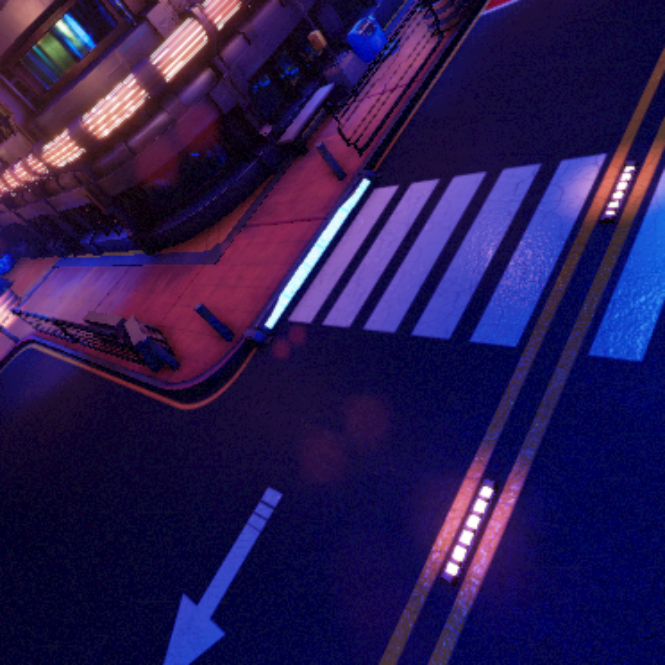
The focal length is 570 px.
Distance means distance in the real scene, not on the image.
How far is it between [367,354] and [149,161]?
9573 mm

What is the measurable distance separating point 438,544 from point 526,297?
3.61m

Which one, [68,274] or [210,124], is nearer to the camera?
[210,124]

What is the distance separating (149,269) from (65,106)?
5.48 metres

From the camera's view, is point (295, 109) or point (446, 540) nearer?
point (446, 540)

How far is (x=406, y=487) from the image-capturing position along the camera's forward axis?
7.57 meters

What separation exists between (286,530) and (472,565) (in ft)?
8.84

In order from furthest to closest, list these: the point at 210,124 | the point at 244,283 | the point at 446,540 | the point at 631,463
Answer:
the point at 210,124, the point at 244,283, the point at 446,540, the point at 631,463

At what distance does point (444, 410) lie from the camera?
8000mm

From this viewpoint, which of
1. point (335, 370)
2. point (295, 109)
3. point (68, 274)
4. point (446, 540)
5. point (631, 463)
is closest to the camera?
point (631, 463)

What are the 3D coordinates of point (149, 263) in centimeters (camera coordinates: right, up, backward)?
(-602, 226, -1785)

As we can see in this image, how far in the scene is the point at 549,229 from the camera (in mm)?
9043

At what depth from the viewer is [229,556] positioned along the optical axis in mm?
8440

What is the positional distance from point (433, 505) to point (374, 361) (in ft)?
8.86

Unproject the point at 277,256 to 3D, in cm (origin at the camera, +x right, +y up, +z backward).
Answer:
(-133, 179, -1308)

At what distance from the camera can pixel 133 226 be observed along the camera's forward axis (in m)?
17.6

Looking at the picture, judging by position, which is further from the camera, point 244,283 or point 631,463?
point 244,283

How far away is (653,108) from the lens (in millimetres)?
9465

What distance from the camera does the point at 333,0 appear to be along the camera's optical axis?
1862 cm

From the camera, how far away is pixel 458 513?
22.9ft

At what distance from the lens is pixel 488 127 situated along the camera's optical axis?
11831 millimetres

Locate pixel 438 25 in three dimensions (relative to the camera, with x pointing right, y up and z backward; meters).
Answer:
(2.88, 8.59, -15.82)

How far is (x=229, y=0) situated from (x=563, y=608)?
1486cm
